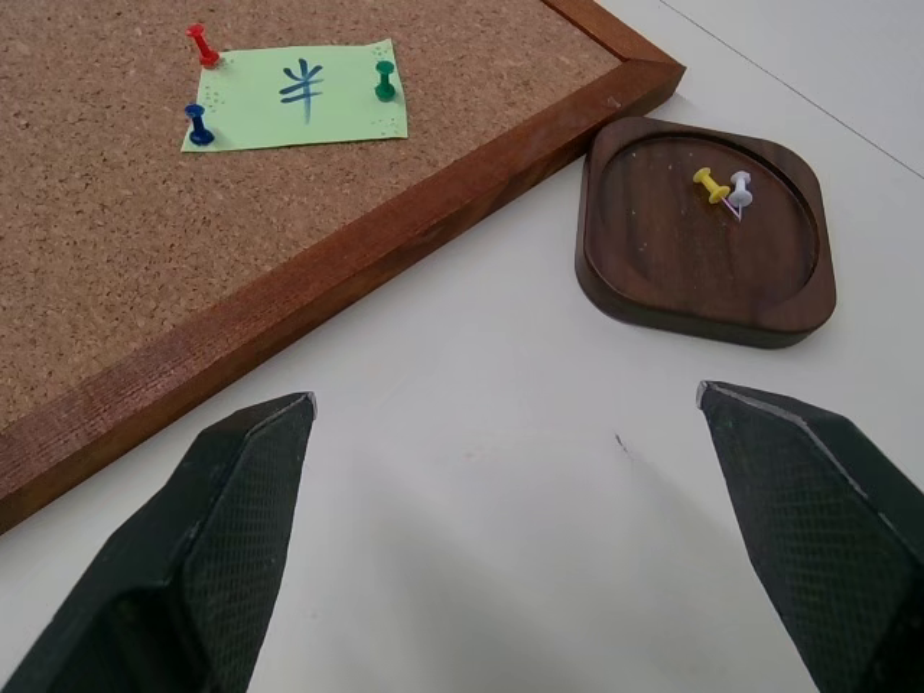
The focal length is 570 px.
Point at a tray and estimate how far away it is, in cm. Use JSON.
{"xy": [650, 290], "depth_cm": 18.8}
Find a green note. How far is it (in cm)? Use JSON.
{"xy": [296, 96], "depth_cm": 21.2}
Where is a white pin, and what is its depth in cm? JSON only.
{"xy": [742, 186], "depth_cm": 20.6}
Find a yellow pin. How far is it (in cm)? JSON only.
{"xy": [709, 184], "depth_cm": 20.6}
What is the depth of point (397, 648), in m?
0.143
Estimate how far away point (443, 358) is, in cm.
18.0
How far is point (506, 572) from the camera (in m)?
0.153
